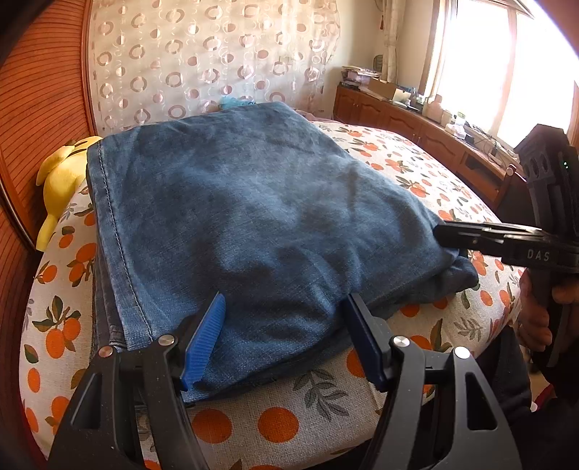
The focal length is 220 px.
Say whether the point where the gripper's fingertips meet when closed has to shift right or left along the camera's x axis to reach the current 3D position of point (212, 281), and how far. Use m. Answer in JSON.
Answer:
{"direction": "left", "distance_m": 0.036}

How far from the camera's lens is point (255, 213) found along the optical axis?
138mm

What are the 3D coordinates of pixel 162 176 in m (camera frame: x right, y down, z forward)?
(-0.095, -0.052, 0.152)

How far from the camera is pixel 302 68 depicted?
5.250 feet

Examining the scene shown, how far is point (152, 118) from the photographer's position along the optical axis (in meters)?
1.486

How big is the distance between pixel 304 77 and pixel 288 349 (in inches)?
88.65

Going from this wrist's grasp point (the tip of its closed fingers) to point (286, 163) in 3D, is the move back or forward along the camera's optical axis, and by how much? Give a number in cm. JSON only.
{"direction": "forward", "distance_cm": 5.8}

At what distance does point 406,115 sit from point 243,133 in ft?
5.442

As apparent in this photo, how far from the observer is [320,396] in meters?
0.098

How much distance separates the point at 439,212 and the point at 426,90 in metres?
1.954

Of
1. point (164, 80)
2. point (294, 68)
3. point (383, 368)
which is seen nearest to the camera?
point (383, 368)

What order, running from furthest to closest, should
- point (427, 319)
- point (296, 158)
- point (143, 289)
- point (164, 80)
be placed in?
point (164, 80) > point (296, 158) > point (427, 319) > point (143, 289)

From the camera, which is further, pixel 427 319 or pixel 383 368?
pixel 427 319

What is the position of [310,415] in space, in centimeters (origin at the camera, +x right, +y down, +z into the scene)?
(1.4, 9.0, 9.0)

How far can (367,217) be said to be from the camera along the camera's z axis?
0.492 ft

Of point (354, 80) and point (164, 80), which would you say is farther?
point (354, 80)

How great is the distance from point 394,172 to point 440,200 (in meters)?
0.084

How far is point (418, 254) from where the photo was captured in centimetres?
13.9

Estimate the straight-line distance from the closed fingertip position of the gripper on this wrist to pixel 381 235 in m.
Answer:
0.078

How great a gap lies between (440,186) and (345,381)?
35.2 centimetres

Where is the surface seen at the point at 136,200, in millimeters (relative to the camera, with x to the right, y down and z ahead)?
(-108, -31, 136)

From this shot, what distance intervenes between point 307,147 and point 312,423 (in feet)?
0.753

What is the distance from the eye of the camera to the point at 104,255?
0.339 feet

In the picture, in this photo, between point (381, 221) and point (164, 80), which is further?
point (164, 80)

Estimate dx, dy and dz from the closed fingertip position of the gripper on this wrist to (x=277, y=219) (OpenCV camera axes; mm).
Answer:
(-4, -49, 7)

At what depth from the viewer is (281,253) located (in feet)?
0.394

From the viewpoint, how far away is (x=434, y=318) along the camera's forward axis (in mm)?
136
